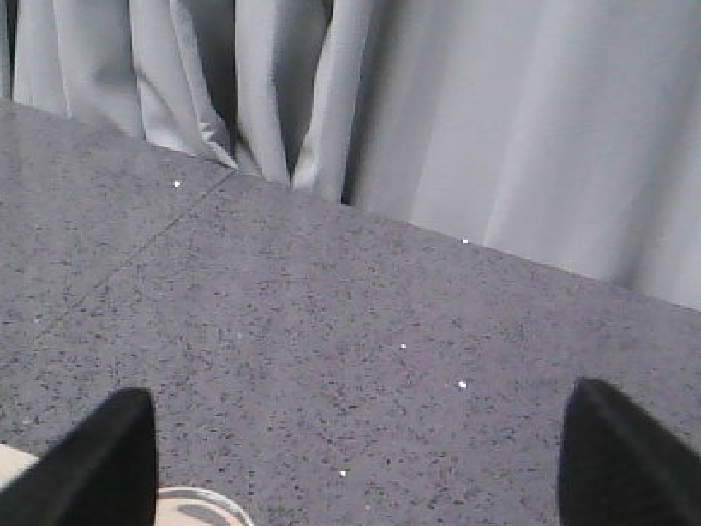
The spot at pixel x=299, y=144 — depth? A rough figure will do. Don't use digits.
six hundred twenty-six millimetres
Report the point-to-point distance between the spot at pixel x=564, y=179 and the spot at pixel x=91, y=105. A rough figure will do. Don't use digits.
three hundred sixty-four millimetres
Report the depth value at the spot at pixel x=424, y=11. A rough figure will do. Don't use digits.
five hundred sixty-eight millimetres
